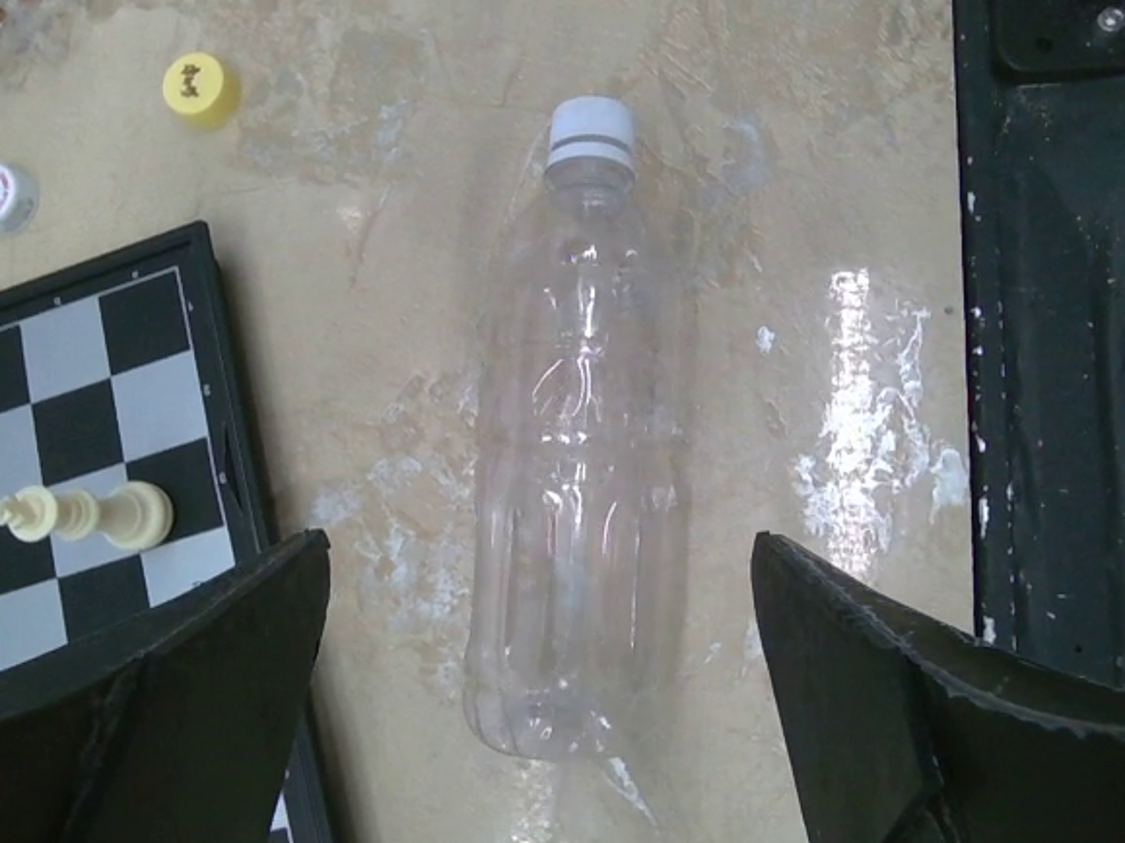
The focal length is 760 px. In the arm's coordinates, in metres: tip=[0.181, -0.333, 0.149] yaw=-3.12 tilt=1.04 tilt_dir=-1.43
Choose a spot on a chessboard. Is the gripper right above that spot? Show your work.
Chessboard: at (90, 377)
Going straight down, the gripper lands at: (625, 559)
Error right in the picture: about -0.207 m
Error up in the picture: about 0.070 m
Picture right, in the arm's axes = (cos(yaw), sin(yaw)) = (cos(-3.12), sin(-3.12)) = (-1.000, -0.022)
Picture up, in the arm's axes = (-sin(yaw), cos(yaw)) = (0.022, -1.000)
Move = error right * picture right + error up * picture up = -0.207 * (-1.000, -0.022) + 0.070 * (0.022, -1.000) = (0.209, -0.065) m
Target = tip + move = (0.181, -0.333) + (0.209, -0.065) = (0.390, -0.398) m
Length of the move = sqrt(0.209^2 + (-0.065)^2) = 0.219 m
Lined up (within 0.02 m)? 0.219 >= 0.02, so no
